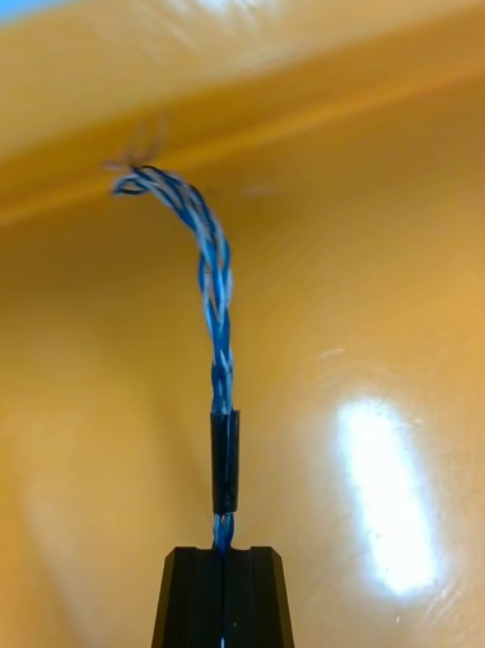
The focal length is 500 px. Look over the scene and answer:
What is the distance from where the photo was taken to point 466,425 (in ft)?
0.510

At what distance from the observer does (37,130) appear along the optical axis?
0.129 meters

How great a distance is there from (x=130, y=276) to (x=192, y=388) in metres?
0.037

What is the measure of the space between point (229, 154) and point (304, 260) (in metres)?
0.035

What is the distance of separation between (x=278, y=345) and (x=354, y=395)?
0.028m

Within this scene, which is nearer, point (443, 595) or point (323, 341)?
point (323, 341)

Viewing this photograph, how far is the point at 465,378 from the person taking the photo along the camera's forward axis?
15.2cm

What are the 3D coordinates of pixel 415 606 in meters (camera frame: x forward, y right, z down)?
(0.172, 0.059, 0.096)

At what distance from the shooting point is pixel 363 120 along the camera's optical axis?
132 mm

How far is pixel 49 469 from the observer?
0.500 feet

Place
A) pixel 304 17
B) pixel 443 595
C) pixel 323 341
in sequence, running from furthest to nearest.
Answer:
pixel 443 595, pixel 323 341, pixel 304 17

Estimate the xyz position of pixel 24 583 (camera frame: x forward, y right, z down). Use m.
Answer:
(0.162, -0.072, 0.086)

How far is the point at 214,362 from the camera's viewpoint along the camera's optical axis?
0.145 metres

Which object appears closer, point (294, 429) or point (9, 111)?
point (9, 111)

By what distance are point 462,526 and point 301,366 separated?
77 mm

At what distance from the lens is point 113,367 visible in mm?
145

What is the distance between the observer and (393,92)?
130 mm

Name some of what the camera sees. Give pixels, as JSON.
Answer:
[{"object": "cable", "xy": [215, 279]}]
